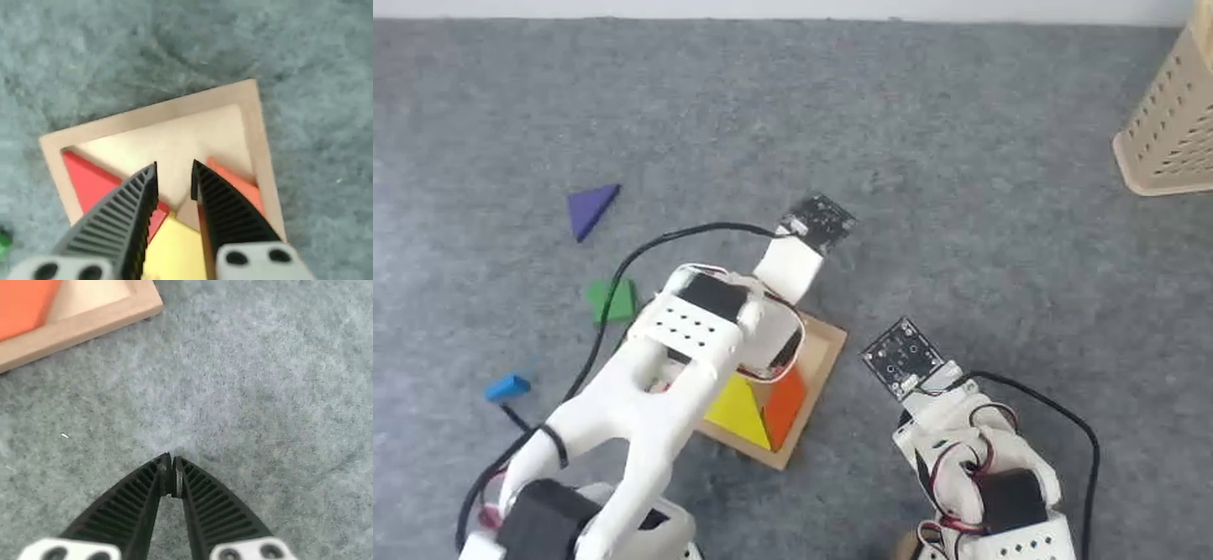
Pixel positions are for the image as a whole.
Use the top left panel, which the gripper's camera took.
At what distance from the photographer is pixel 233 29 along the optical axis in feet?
0.472

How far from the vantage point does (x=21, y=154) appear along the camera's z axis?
16.1 cm

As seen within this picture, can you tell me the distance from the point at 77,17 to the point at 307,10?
4.88 inches

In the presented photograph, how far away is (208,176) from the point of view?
0.116 meters

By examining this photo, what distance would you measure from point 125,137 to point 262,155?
0.079m

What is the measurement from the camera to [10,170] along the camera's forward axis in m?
0.164

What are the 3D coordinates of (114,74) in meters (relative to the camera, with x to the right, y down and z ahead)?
(-0.040, -0.037, 0.150)

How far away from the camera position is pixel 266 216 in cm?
15.5

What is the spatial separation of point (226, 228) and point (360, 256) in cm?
13.5

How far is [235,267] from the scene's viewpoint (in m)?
0.070

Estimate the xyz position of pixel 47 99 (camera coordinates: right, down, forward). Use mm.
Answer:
(-80, -24, 154)

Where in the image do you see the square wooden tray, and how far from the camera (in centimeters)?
[151,114], 15.0 centimeters

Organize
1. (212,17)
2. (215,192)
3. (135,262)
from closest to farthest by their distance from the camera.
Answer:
(135,262) → (215,192) → (212,17)

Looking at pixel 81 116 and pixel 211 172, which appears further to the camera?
pixel 81 116

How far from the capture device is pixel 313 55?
0.476 feet

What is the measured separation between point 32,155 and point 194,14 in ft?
0.413

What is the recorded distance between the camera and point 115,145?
0.510 ft
